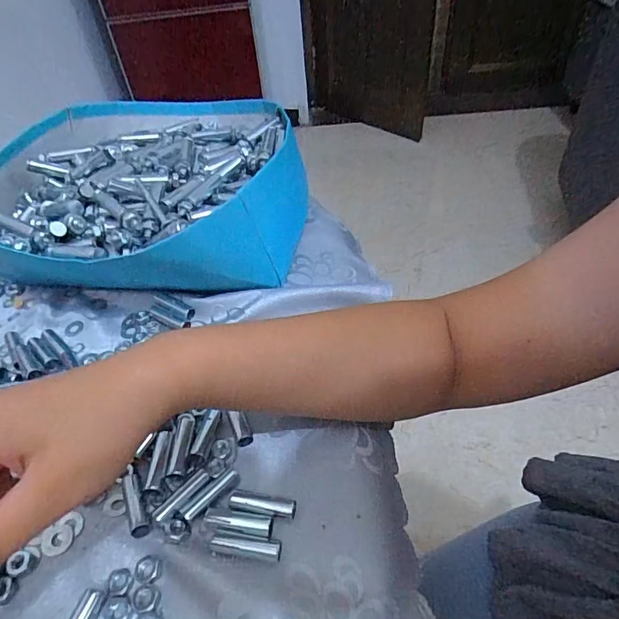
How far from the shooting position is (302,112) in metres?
2.680

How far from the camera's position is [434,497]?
3.262ft

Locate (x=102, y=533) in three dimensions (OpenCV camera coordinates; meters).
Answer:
(-0.122, 0.133, 0.257)

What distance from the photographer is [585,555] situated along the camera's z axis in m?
0.345

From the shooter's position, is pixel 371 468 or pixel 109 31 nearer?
pixel 371 468

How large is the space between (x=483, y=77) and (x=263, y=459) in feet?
8.495

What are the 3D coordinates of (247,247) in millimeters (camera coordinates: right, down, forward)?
(-50, -50, 364)

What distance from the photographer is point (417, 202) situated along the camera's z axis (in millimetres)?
1932

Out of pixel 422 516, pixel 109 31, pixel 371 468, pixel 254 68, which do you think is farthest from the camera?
pixel 254 68

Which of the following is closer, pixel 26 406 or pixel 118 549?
pixel 26 406

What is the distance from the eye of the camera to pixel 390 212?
6.101 ft

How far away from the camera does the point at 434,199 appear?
1954mm

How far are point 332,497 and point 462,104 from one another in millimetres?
2667

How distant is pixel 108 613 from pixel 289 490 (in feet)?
0.374

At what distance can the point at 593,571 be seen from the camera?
0.332 meters

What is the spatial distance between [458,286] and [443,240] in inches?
7.55

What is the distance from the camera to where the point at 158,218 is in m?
0.352

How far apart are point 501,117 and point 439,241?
4.055 ft

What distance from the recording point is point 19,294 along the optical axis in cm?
42.5

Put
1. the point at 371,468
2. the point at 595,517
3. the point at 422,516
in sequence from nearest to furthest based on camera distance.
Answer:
the point at 371,468
the point at 595,517
the point at 422,516

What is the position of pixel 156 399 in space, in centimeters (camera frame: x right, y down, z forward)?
(-7.2, 4.3, 20.9)

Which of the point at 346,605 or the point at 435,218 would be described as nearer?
the point at 346,605

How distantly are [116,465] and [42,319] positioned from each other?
0.257 meters
